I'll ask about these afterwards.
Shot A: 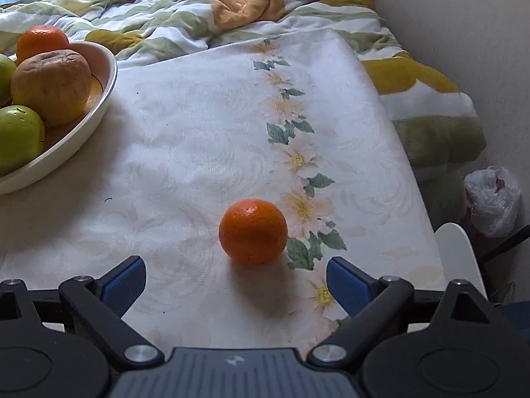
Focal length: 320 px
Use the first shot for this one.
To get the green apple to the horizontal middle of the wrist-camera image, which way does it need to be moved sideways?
Right.
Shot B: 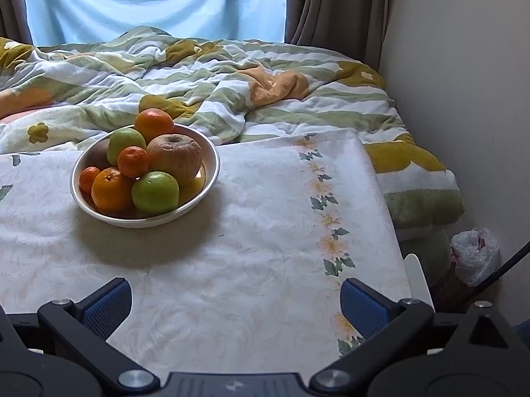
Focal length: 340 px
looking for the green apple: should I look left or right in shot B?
Left.
